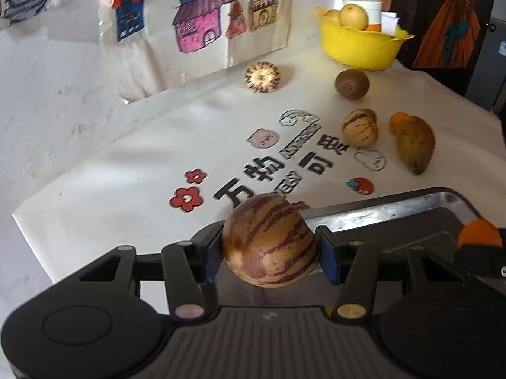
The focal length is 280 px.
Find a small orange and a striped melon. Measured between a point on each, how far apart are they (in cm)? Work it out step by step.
Small orange: pixel (482, 233), depth ≈ 13.1 cm
Striped melon: pixel (268, 245), depth ≈ 12.0 cm
Gap across the image ≈ 13.3 cm
Depth gap = 13.1 - 12.0 = 1.1 cm
Total distance = sqrt(gap across the image^2 + depth gap^2) = sqrt(13.3^2 + 1.1^2) = 13.3 cm
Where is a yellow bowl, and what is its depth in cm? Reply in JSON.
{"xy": [364, 50], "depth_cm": 48.2}
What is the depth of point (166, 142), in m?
0.307
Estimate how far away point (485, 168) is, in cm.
33.2
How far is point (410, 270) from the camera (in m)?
0.077
